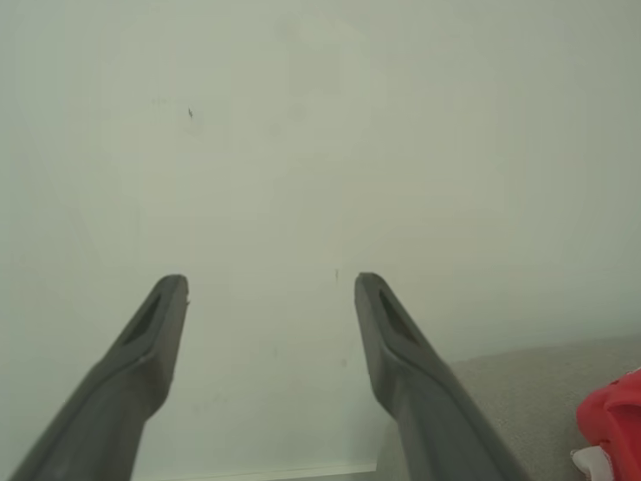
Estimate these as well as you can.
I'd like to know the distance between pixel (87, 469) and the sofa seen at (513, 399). 36 centimeters
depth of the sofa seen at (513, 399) 34 centimeters
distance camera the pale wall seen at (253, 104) 46 centimeters
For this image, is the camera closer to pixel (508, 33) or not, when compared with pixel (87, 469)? No
